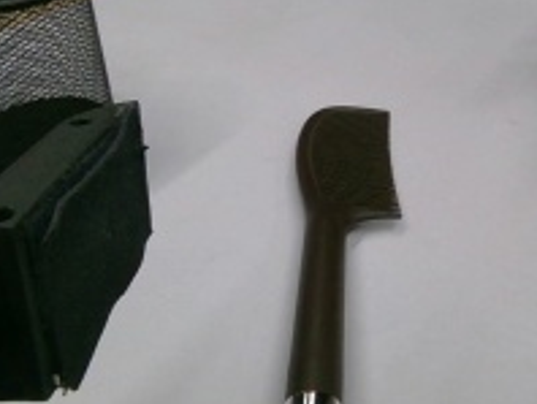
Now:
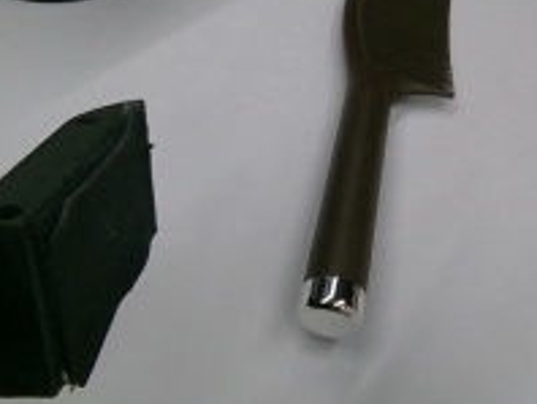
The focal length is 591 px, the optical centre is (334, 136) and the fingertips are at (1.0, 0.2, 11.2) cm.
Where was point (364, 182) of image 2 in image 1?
[329, 302]
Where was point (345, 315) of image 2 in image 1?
out of view
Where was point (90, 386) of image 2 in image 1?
out of view
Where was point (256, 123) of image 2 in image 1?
[227, 267]
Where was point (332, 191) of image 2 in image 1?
[301, 315]
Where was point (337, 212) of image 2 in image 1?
[308, 333]
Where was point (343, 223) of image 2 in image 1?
[314, 342]
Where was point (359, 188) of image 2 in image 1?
[325, 308]
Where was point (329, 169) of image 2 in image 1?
[297, 297]
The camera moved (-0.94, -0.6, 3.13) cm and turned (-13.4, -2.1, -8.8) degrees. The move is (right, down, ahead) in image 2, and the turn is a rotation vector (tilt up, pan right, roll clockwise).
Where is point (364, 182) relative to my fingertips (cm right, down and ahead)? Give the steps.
Same point in image 1: (329, 302)
Lens distortion: small
Corrected for the turn = (329, 302) rotated by (13.4, 2.1, 8.8) degrees = (336, 159)
Shift in x = 336 - 364 = -28 px
Pixels from centre = 336 - 334 = 2 px
Depth = (focal length * move right - pixels from centre * move ahead) / shift = (591 * (-0.94) - 2 * 3.13) / (-28) = (-555.54 - 6.26) / (-28) = -561.8 / (-28) = 20.1 cm
Right of the camera = (x - centre x) * depth / focal length = (364 - 334) * 20.1 / 591 = 1.0 cm
Down from the camera = (y - centre y) * depth / focal length = (182 - 136) * 20.1 / 591 = 1.6 cm
Offset = (right, down, depth) - fingertips = (1.0, 1.6, 20.1) - (1.0, 0.2, 11.2) = (0.0, 1.4, 8.9) cm
Would closing now pinch that exact spot? no
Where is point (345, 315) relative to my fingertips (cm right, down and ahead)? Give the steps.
Same point in image 1: out of view, so can't triangulate
Estimated depth: about 16.2 cm
Right of the camera = (x - centre x) * depth / focal length = (345 - 334) * 16.2 / 591 = 0.3 cm
Down from the camera = (y - centre y) * depth / focal length = (315 - 136) * 16.2 / 591 = 4.9 cm
Offset = (right, down, depth) - fingertips = (0.3, 4.9, 16.2) - (1.0, 0.2, 11.2) = (-0.7, 4.7, 5.0) cm
Would closing now pinch that exact spot? no
